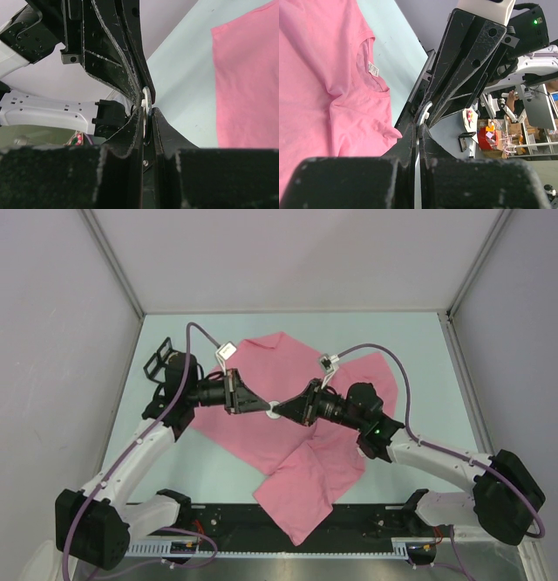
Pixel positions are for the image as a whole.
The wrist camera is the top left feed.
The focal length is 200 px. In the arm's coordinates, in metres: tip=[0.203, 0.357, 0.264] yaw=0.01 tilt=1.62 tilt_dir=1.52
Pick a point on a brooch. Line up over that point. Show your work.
Brooch: at (146, 99)
Where the gripper would land: (273, 184)
Offset right in the picture ≈ 0.006 m (as if seen from straight overhead; perspective puts the point's pixel left of the landing spot)
Offset up in the picture ≈ 0.005 m
Picture right, in the arm's axes = (cos(yaw), sin(yaw)) = (cos(0.01), sin(0.01)) = (1.000, 0.010)
Picture up, in the arm's axes = (-sin(yaw), cos(yaw)) = (-0.010, 1.000)
Move = offset right × picture right + offset up × picture up = 0.006 × (1.000, 0.010) + 0.005 × (-0.010, 1.000) = (0.006, 0.005) m
Target = tip + move = (0.203, 0.357) + (0.006, 0.005) = (0.209, 0.362) m
Distance to move = √(0.006² + 0.005²) = 0.008 m
Lined up before moving (within 0.02 m)? 0.008 < 0.02, so yes
